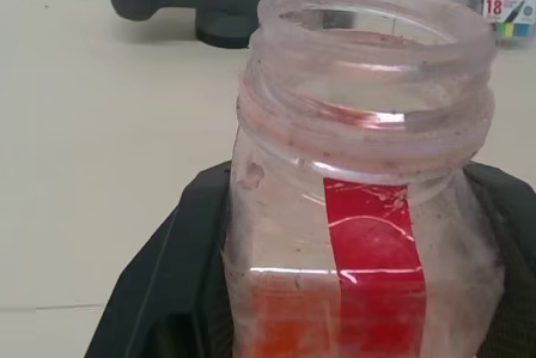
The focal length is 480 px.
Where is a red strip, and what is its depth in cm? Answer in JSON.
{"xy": [379, 267], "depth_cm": 6.3}
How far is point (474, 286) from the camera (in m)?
0.065
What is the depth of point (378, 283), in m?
0.062
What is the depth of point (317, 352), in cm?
6.6
